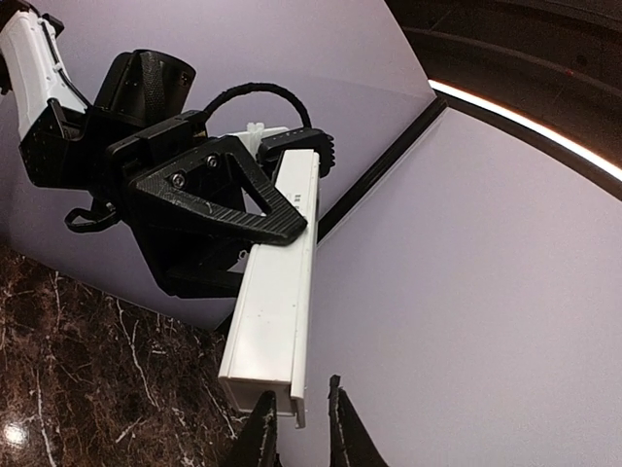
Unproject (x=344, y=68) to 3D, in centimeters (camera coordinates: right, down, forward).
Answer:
(9.7, -37.6, 69.0)

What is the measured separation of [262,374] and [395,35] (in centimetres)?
82.8

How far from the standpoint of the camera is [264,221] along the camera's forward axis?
5.25 inches

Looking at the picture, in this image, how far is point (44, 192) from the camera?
1.749 ft

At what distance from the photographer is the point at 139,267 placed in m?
0.74

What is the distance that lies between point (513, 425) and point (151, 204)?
641 millimetres

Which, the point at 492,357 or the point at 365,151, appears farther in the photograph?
the point at 365,151

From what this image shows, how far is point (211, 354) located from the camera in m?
0.82

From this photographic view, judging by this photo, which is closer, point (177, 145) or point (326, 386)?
point (177, 145)

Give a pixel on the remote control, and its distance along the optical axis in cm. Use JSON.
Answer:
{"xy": [277, 292], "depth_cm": 11.3}

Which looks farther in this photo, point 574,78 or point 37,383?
point 574,78

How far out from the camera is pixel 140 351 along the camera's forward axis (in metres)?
0.63

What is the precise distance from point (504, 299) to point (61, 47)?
946 millimetres

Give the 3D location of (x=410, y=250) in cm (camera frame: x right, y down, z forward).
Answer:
(25.1, 3.7, 74.2)

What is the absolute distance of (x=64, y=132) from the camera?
20.8 centimetres

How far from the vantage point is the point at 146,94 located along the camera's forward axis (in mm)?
206

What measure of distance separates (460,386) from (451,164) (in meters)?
0.52

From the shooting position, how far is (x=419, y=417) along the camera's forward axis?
55.4 cm
